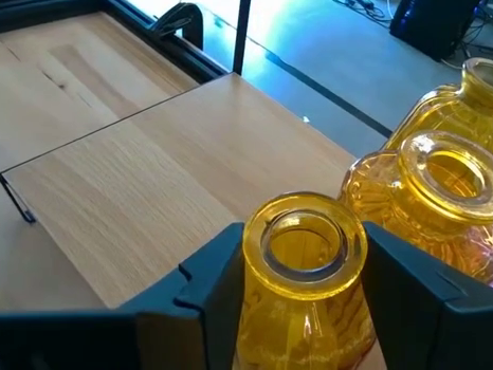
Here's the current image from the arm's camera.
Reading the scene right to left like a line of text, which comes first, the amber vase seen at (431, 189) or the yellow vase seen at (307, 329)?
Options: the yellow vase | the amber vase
the amber vase
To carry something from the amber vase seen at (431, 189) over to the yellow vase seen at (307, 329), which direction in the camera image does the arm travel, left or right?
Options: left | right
left
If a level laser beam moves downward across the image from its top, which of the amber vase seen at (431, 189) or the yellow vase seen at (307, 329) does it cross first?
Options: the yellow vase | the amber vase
the amber vase
